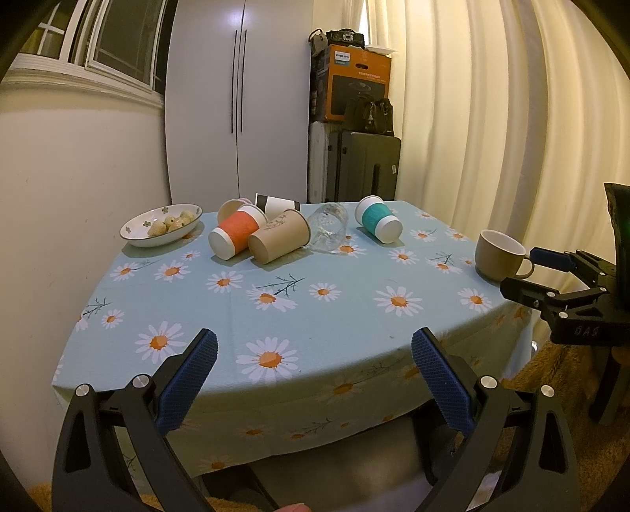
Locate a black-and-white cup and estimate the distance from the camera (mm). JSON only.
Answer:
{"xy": [276, 203], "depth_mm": 475}

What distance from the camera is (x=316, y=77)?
1.314 meters

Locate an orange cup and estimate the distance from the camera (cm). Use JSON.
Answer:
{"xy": [235, 232], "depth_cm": 37.2}

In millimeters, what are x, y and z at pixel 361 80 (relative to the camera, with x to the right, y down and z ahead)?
(285, -1148, 1190)

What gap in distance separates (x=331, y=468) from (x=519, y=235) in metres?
1.001

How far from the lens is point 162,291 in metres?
0.305

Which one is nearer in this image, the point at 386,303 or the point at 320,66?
the point at 386,303

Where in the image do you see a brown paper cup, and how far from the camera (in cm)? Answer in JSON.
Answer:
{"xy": [280, 241], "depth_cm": 37.2}

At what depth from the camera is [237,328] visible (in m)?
0.260

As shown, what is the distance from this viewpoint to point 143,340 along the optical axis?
8.77 inches

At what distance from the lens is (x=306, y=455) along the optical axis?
0.446m

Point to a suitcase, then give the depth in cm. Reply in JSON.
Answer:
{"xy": [364, 167], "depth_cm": 128.4}

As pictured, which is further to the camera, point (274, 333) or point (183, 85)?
point (183, 85)

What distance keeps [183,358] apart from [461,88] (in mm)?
1352

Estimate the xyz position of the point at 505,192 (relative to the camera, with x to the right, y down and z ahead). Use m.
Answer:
(0.755, -0.285, 0.719)

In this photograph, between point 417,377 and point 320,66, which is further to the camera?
point 320,66

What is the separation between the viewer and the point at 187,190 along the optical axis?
4.899ft

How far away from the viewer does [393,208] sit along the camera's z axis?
667 mm

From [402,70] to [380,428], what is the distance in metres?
1.755

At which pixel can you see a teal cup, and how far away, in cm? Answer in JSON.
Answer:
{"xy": [379, 219], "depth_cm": 44.9}

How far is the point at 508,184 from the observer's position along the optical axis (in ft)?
2.265

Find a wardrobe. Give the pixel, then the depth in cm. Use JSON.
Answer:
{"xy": [236, 102], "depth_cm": 130.0}

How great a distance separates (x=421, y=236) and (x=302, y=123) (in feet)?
4.618
